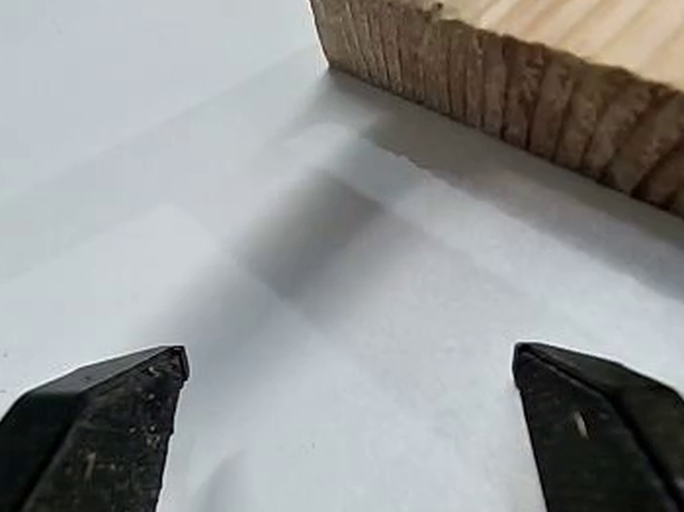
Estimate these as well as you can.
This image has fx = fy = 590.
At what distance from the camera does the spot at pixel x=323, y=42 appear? ~17.5 centimeters
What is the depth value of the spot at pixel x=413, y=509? ~9.5 centimeters
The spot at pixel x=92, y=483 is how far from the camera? ~6.6 centimeters
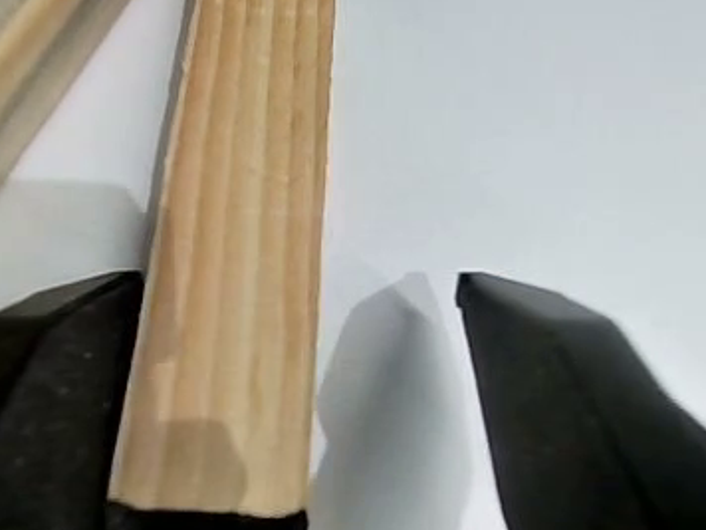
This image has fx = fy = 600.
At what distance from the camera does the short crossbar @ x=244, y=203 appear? ~9.6 centimeters
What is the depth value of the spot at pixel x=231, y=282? ~9.1 centimeters
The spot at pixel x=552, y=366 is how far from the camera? ~7.2 centimeters
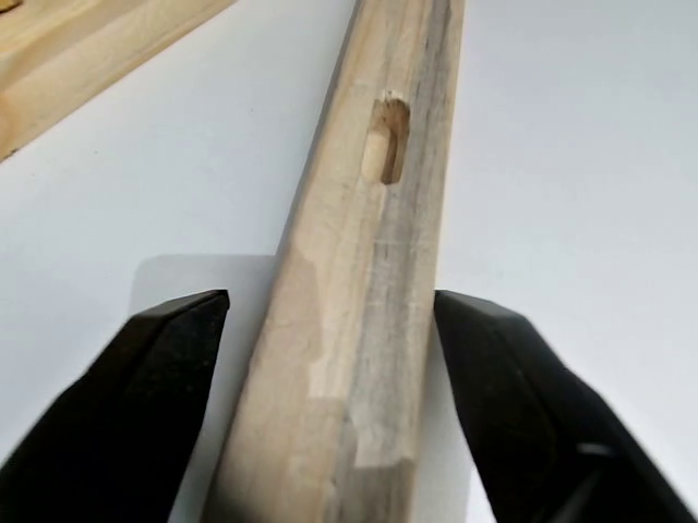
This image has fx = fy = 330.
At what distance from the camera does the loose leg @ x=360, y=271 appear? ~9.1 centimeters
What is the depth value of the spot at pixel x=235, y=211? ~12.9 centimeters
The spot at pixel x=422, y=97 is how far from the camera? ~12.1 centimeters
